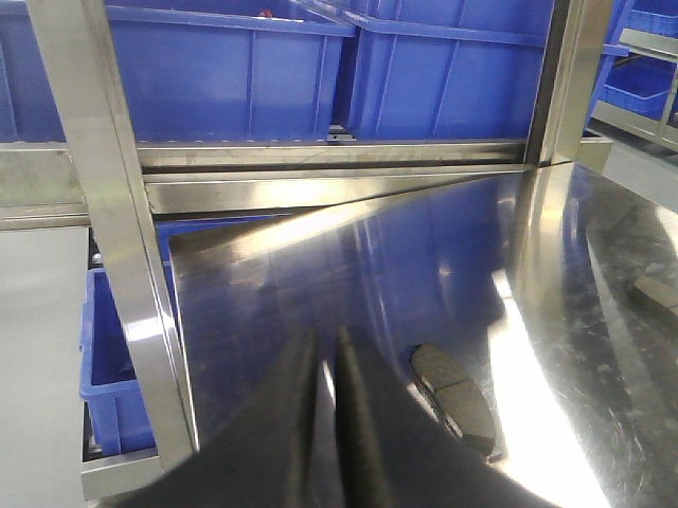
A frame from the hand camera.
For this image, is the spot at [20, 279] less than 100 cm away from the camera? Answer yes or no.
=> No.
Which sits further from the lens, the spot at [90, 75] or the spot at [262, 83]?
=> spot at [262, 83]
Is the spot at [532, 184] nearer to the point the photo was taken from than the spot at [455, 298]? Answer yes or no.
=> No.
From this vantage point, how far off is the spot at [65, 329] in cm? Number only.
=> 151.1
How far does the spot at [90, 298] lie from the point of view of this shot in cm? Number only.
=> 98.4
